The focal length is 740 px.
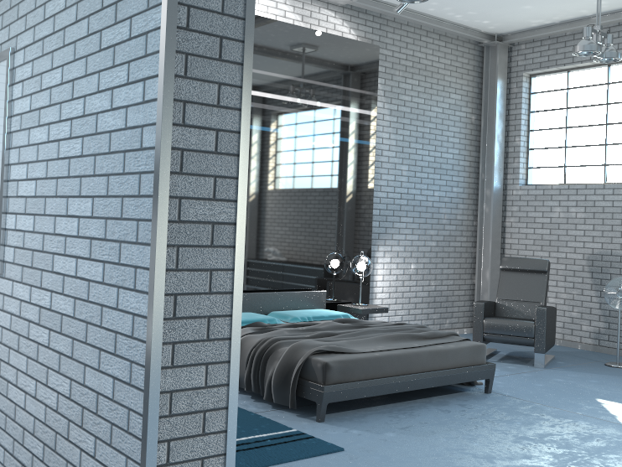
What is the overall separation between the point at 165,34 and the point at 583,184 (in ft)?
26.6

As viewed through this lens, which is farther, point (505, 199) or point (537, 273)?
point (505, 199)

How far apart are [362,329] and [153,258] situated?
4407 millimetres

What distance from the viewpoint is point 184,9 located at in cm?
219

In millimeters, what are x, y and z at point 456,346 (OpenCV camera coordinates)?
(1205, 936, 6213)

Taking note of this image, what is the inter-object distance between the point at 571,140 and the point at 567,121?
0.85 feet

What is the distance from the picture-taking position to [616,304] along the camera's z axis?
877cm

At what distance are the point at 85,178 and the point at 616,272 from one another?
7600 millimetres

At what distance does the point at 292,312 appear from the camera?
744 cm

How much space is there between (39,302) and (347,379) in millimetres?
2916

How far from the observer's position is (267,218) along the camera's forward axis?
7.74 metres

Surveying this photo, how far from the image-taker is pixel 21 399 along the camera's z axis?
3.05 metres

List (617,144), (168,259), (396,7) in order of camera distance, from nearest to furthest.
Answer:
(168,259)
(396,7)
(617,144)

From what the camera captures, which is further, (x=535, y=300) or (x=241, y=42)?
(x=535, y=300)

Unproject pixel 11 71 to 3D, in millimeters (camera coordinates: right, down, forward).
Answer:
(-1338, -722, 3278)

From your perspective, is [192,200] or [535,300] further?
[535,300]

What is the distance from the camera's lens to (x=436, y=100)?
31.3 ft

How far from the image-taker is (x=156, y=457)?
7.17 feet

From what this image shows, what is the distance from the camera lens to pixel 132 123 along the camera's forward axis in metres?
2.31

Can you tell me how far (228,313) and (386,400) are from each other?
392 centimetres

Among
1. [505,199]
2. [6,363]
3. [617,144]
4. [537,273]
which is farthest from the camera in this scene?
[505,199]

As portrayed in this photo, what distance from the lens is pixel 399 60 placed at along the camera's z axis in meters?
9.08

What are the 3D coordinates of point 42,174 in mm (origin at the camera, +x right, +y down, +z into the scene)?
(-1071, -234, 2943)
